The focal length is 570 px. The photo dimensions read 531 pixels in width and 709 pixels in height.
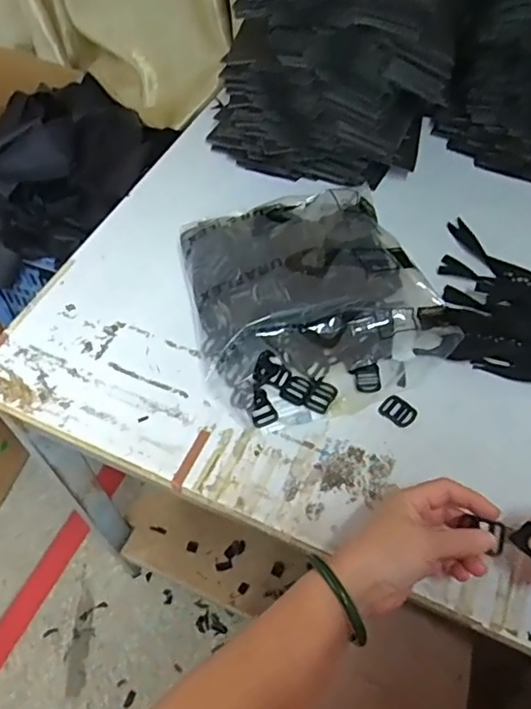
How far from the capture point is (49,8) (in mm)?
1187

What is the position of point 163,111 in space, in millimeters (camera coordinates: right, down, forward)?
(-204, -483, 1137)

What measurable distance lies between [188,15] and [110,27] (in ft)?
0.729

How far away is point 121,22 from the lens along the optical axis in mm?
1108

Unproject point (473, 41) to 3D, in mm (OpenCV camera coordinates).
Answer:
(257, -386, 706)

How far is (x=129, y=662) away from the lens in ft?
3.641

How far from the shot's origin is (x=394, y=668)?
1.720ft

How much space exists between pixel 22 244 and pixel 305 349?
1.704 ft

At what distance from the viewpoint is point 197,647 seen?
1.123 meters

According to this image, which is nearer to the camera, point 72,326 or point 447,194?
point 72,326

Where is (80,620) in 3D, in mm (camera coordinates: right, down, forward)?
(-372, 536, 1153)

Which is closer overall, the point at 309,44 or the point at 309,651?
the point at 309,651

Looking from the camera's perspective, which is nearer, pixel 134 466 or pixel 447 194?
pixel 134 466

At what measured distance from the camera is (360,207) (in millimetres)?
677

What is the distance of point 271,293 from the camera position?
0.639 metres

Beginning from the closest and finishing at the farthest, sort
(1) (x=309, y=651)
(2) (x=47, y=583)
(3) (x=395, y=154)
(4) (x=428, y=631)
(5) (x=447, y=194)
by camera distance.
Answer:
1. (1) (x=309, y=651)
2. (4) (x=428, y=631)
3. (3) (x=395, y=154)
4. (5) (x=447, y=194)
5. (2) (x=47, y=583)

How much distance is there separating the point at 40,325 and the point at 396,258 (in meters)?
0.412

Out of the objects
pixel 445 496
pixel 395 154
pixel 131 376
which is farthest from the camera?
pixel 395 154

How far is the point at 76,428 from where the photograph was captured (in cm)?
58.0

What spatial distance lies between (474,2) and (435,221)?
371 mm

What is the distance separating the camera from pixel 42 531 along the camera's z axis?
1245 mm

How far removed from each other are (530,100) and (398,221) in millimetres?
323

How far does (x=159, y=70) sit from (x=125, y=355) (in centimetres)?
73.9
